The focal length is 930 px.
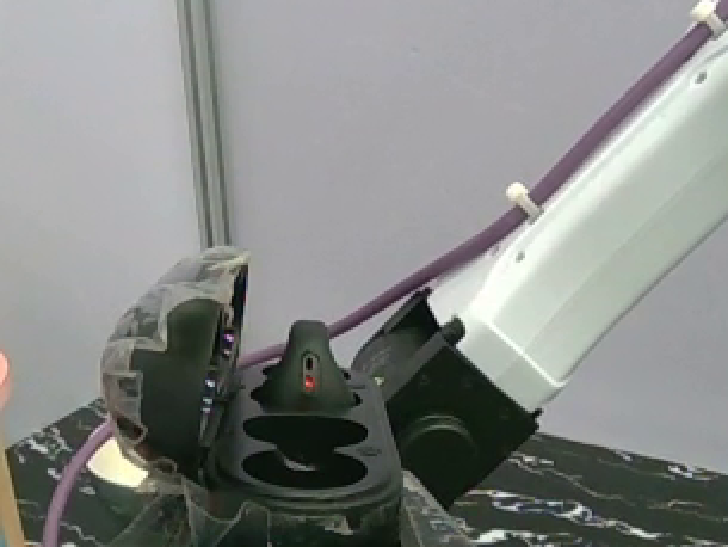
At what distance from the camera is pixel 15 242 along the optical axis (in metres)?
0.86

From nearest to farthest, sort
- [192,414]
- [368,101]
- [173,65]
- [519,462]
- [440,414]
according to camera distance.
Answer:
[192,414]
[440,414]
[519,462]
[368,101]
[173,65]

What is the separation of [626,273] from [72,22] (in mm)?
680

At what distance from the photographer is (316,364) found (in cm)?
12.1

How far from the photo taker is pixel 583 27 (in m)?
0.83

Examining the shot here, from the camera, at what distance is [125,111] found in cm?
96.3

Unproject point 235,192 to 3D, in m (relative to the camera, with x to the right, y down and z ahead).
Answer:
(-0.148, -0.091, 1.073)

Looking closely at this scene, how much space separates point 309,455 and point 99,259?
0.89 meters

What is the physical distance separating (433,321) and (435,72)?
54.4cm

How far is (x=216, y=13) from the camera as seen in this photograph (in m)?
1.01

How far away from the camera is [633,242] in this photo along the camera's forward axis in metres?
0.37

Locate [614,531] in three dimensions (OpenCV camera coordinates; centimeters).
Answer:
(19.6, 20.2, 72.3)

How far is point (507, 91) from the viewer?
0.88 m

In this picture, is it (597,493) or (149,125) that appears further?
(149,125)

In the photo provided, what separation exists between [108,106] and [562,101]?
1.445 feet

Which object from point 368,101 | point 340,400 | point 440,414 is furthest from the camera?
point 368,101

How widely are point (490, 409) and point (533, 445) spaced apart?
503mm

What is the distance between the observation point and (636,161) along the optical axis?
36.6cm

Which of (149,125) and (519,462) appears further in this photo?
(149,125)

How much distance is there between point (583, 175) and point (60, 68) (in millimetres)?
647

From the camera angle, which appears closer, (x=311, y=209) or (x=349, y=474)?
(x=349, y=474)

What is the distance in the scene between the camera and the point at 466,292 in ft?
1.28

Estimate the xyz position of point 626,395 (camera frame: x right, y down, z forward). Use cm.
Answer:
(24.9, 11.7, 89.4)
